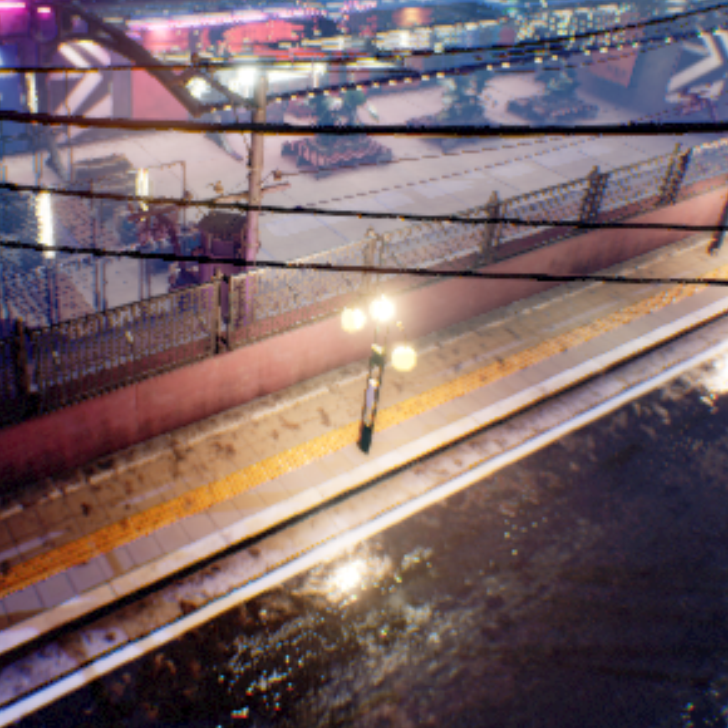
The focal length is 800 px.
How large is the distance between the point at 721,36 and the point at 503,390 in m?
33.1

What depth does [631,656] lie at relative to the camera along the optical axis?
9527 millimetres

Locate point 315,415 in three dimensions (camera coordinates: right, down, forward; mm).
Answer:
(-743, 653, 11518)

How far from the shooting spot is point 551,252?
566 inches

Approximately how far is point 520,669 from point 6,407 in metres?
6.41

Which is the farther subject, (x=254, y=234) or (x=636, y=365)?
(x=636, y=365)

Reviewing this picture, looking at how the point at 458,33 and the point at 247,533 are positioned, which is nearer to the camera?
the point at 247,533

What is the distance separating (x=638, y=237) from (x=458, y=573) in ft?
29.3

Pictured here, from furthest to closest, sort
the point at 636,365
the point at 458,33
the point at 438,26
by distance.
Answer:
the point at 458,33
the point at 438,26
the point at 636,365

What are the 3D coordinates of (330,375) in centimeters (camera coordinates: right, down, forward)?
(-56, 10, 1221)

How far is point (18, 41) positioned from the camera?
27754 mm

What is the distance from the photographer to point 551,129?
2.86 m

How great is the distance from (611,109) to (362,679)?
1590 inches

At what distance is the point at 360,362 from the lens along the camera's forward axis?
494 inches

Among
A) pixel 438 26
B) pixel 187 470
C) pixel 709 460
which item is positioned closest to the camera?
pixel 187 470

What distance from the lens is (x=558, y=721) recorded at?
28.9 feet

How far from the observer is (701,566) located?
421 inches

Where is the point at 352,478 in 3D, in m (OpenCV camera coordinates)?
(-0.20, 1.39, 10.68)

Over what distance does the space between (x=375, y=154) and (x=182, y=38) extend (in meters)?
9.53

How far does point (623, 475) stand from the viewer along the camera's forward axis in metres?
11.8

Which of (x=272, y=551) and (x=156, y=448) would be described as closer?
(x=272, y=551)

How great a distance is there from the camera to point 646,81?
42175 millimetres

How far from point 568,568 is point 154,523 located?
4.97m
